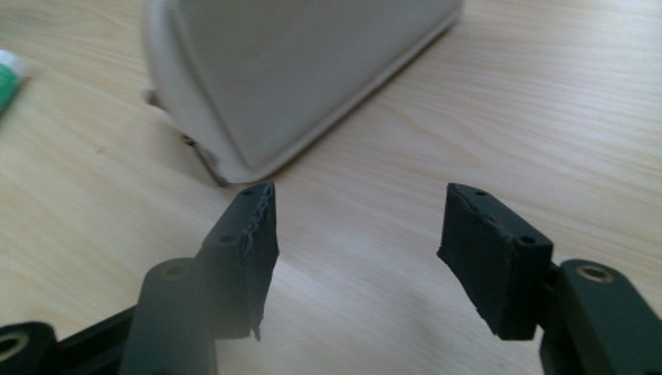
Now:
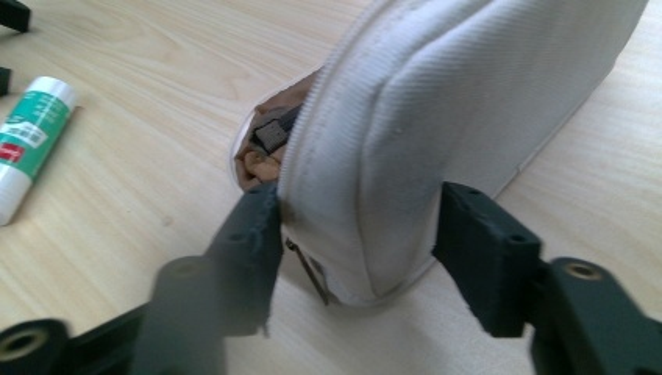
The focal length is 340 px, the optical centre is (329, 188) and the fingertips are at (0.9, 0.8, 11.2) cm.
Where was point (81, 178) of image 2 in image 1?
[29, 128]
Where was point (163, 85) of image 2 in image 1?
[103, 55]
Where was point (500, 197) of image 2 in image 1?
[363, 106]
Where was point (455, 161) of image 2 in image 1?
[284, 49]
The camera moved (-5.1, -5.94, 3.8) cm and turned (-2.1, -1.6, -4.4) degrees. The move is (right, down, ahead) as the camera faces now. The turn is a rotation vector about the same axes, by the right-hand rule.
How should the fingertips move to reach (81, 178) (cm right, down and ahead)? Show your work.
Same point in image 1: (29, 128)
Lens distortion: small
Corrected for the turn = (29, 128) rotated by (2.1, 1.6, 4.4) degrees = (49, 94)
Disparity in y = 94 − 178 = -84 px
Pixels from centre = 94 − 188 = -94 px
Depth = (focal length × move down − pixels from centre × move ahead) ÷ disparity = (340 × (-5.94) − (-94) × 3.8) ÷ (-84) = (-2019.6 − (-357.2)) ÷ (-84) = -1662.4 ÷ (-84) = 19.8 cm
Right of the camera ≈ -14.6 cm
Down from the camera ≈ -0.6 cm
Offset = (right, down, depth) − fingertips = (-14.6, -0.6, 19.8) − (0.9, 0.8, 11.2) = (-15.5, -1.4, 8.6) cm
Is that point where the fingertips would close? no
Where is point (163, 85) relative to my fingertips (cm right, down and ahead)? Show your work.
Same point in image 1: (103, 55)
Lens distortion: small
Corrected for the turn = (103, 55) rotated by (2.1, 1.6, 4.4) degrees = (124, 26)
Disparity in y = 26 − 85 = -59 px
Pixels from centre = 26 − 188 = -162 px
Depth = (focal length × move down − pixels from centre × move ahead) ÷ disparity = (340 × (-5.94) − (-162) × 3.8) ÷ (-59) = (-2019.6 − (-615.6)) ÷ (-59) = -1404 ÷ (-59) = 23.8 cm
Right of the camera ≈ -11.7 cm
Down from the camera ≈ -7.3 cm
Offset = (right, down, depth) − fingertips = (-11.7, -7.3, 23.8) − (0.9, 0.8, 11.2) = (-12.6, -8.1, 12.6) cm
Is that point where the fingertips would close? no
